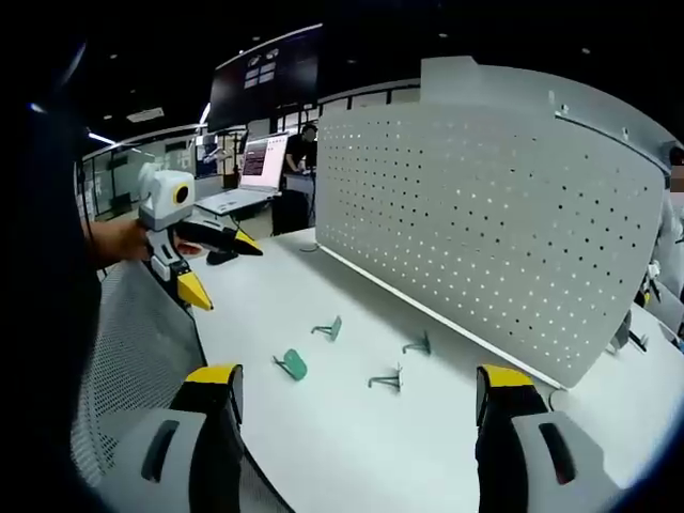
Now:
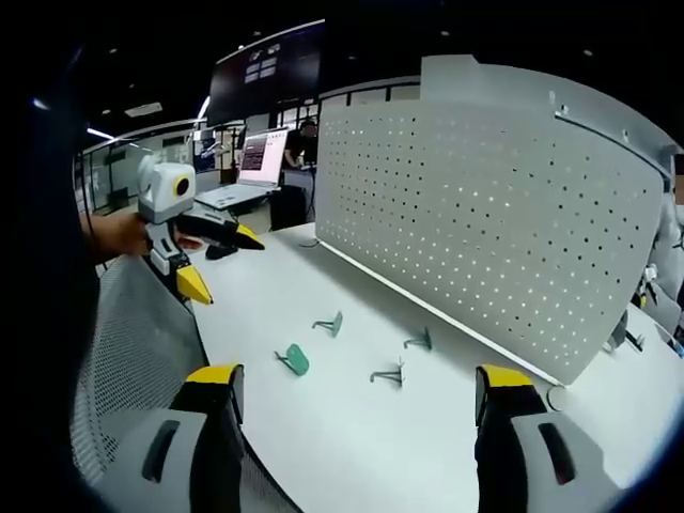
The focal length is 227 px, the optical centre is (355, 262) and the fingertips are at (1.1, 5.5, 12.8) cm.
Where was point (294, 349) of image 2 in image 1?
[291, 354]
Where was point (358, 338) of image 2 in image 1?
[357, 343]
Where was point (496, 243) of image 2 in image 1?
[496, 245]
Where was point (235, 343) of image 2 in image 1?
[235, 348]
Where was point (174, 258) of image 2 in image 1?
[175, 264]
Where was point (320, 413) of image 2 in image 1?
[316, 417]
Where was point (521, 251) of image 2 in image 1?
[520, 253]
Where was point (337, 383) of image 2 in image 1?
[334, 388]
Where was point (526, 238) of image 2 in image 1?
[525, 240]
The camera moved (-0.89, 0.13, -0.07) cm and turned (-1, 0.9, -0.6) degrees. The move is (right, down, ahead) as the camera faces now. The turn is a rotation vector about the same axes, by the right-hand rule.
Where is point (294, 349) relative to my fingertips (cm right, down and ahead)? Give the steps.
Same point in image 1: (291, 354)
Lens distortion: small
With the camera's turn undone = (291, 354) rotated by (1, -0.9, 0.6) degrees = (287, 349)
Parallax in x = 287 - 294 = -7 px, too small to triangulate
Estimated depth ≈ 26.7 cm
Right of the camera ≈ -7.9 cm
Down from the camera ≈ 11.1 cm
From the fingertips = (right, down, depth) - fingertips = (-7.9, 11.1, 26.7) - (1.1, 5.5, 12.8) = (-9.0, 5.6, 13.9) cm
Is that point where the fingertips would close? no
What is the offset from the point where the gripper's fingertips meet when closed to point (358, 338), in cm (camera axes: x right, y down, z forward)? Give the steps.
Same point in image 1: (357, 343)
Lens distortion: small
With the camera's turn undone = (357, 343) rotated by (1, -0.9, 0.6) degrees = (353, 339)
Parallax in x = 353 - 358 = -5 px, too small to triangulate
Estimated depth ≈ 34.1 cm
Right of the camera ≈ 0.5 cm
Down from the camera ≈ 11.9 cm
From the fingertips = (right, down, depth) - fingertips = (0.5, 11.9, 34.1) - (1.1, 5.5, 12.8) = (-0.6, 6.4, 21.3) cm
Is that point where the fingertips would close? no
